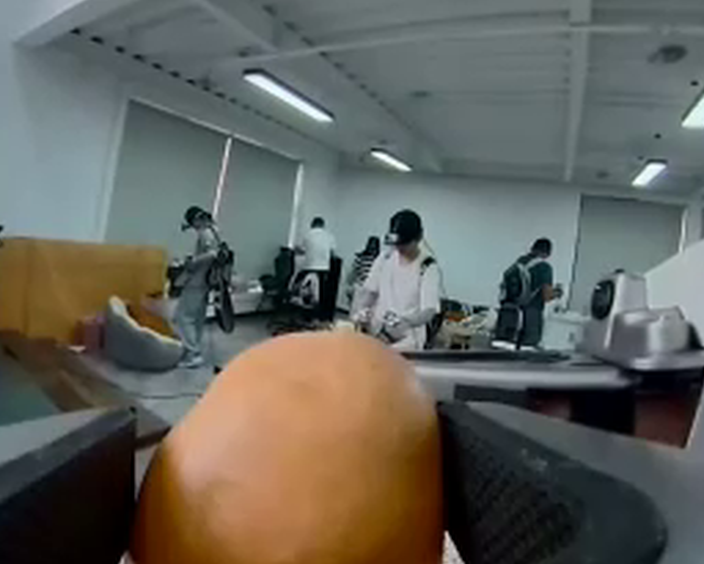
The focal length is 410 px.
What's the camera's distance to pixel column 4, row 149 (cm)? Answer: about 249.5 cm
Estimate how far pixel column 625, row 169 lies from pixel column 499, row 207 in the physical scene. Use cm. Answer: about 185.5 cm
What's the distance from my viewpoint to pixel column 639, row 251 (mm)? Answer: about 5518 mm
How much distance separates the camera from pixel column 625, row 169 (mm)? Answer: about 4538 mm
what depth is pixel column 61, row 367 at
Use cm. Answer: about 256.0 cm
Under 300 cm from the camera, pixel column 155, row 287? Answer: no
